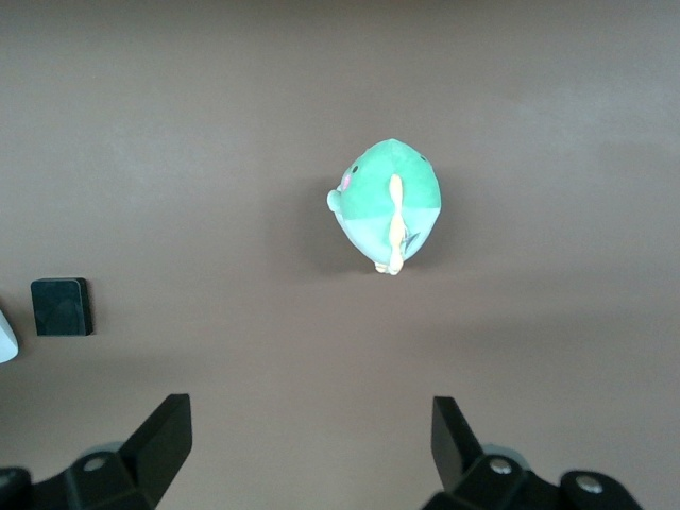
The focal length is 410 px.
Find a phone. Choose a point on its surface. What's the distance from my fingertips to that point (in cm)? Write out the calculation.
Where the fingertips would meet: at (315, 406), depth: about 16.4 cm
Phone: at (61, 306), depth: about 58.2 cm
Ahead = object depth - fingertip depth = 58.2 - 16.4 = 41.8 cm
Right of the fingertips: about -39.1 cm
Down from the fingertips: about 1.2 cm
Distance = sqrt(ahead^2 + right^2 + down^2) = sqrt(41.8^2 + (-39.1)^2 + 1.2^2) = 57.2 cm
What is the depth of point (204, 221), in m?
0.57
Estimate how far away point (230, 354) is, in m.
0.60
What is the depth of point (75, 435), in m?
0.62
